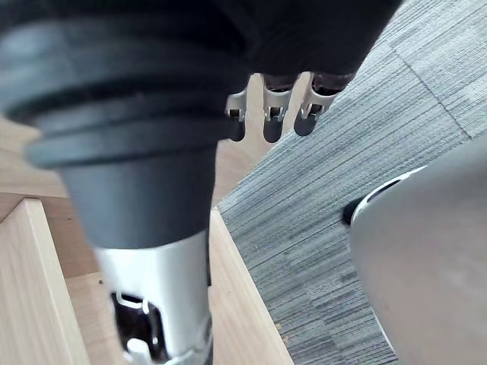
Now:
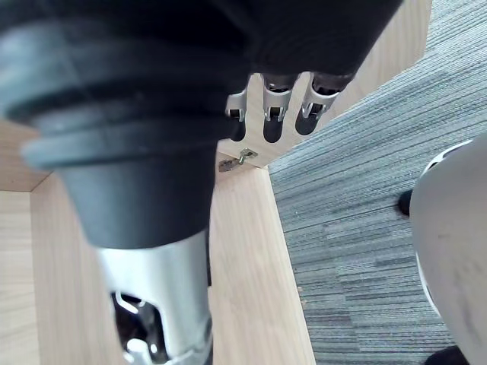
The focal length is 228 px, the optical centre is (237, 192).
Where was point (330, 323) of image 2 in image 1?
[317, 354]
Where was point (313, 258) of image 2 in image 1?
[283, 290]
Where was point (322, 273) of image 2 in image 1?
[295, 303]
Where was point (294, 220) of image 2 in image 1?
[256, 255]
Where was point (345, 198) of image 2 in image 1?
[297, 222]
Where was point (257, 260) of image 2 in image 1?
[228, 309]
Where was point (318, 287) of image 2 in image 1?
[296, 319]
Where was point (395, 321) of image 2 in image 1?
[373, 332]
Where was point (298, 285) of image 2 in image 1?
[276, 322]
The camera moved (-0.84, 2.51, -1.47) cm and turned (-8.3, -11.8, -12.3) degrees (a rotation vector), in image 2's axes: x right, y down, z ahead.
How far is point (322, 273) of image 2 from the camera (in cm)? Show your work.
In image 1: (295, 303)
Lens distortion: small
Corrected for the turn = (295, 303) rotated by (8.3, 11.8, 12.3) degrees = (320, 285)
Shift in y = 285 − 273 = 12 px
Pixels from centre = 285 − 192 = 93 px
Depth = (focal length × move down − pixels from centre × move ahead) / shift = (228 × 2.51 − 93 × (-1.47)) / 12 = (572.28 − (-136.71)) / 12 = 708.99 / 12 = 59.1 cm
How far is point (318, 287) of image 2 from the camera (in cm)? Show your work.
In image 1: (296, 319)
Lens distortion: small
Corrected for the turn = (296, 319) rotated by (8.3, 11.8, 12.3) degrees = (317, 299)
Shift in y = 299 − 287 = 12 px
Pixels from centre = 299 − 192 = 107 px
Depth = (focal length × move down − pixels from centre × move ahead) / shift = (228 × 2.51 − 107 × (-1.47)) / 12 = (572.28 − (-157.29)) / 12 = 729.57 / 12 = 60.8 cm
